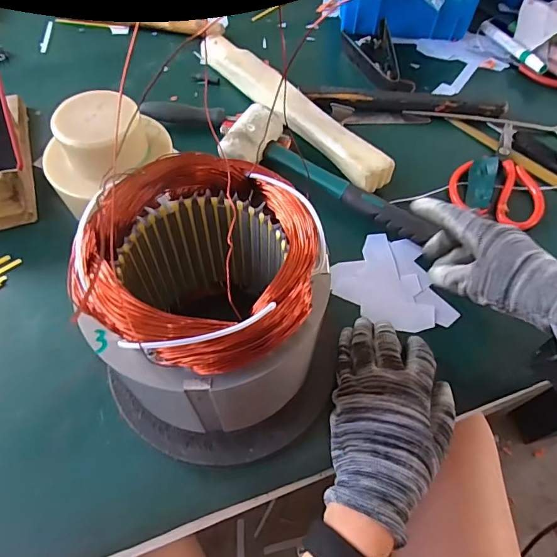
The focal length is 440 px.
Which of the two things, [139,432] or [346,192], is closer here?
[139,432]

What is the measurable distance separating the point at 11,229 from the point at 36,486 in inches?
10.42

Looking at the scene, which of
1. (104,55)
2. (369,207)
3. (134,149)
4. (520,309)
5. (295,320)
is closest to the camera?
(295,320)

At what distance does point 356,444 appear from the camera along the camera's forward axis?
1.095 feet

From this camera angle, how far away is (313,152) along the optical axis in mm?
513

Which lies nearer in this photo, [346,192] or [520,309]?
[520,309]

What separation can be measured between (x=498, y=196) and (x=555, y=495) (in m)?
0.853

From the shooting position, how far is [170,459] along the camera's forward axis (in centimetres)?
33.8

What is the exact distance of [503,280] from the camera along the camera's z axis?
33.6 cm

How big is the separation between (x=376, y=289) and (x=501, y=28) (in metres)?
0.507

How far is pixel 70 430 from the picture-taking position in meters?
0.359

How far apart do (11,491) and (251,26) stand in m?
0.650

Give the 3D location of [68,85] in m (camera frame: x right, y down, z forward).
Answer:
(-0.281, -0.258, 0.588)

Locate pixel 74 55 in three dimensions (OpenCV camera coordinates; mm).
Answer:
(-286, -313, 618)

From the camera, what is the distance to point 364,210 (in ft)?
1.515

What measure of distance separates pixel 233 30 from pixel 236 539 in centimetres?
96.1

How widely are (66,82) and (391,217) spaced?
46.8 cm

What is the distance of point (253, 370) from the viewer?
0.809 ft

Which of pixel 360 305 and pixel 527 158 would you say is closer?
pixel 360 305

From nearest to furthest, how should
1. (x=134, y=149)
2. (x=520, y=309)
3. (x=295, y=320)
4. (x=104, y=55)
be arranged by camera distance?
(x=295, y=320), (x=520, y=309), (x=134, y=149), (x=104, y=55)

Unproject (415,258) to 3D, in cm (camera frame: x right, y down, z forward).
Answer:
(14.1, -2.0, 45.2)

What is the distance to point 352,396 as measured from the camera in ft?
1.155

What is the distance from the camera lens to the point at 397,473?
0.318 m
